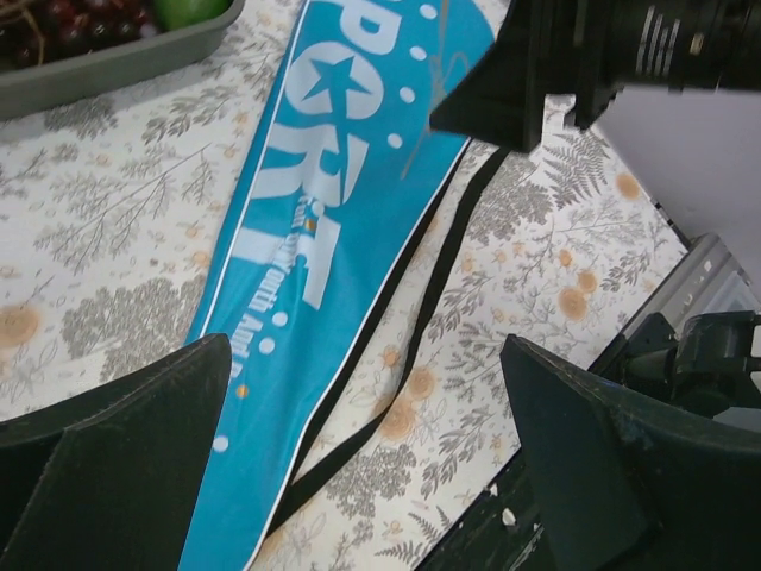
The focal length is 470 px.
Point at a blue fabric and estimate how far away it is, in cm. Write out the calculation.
Position in the image: (345, 171)
Endpoints: (218, 244), (374, 303)
Span in the image = sqrt((374 - 218)^2 + (303 - 244)^2) = 167 px
Actual span: about 14.6 cm
Depth = focal length * actual span / span in the image = 470 * 14.6 / 167 = 41.1 cm
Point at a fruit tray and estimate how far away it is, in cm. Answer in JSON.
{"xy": [38, 88], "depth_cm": 35.3}
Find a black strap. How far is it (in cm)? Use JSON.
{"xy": [297, 494], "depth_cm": 37.6}
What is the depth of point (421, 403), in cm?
43.7
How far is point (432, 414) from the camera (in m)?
0.438
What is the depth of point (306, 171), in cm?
42.4
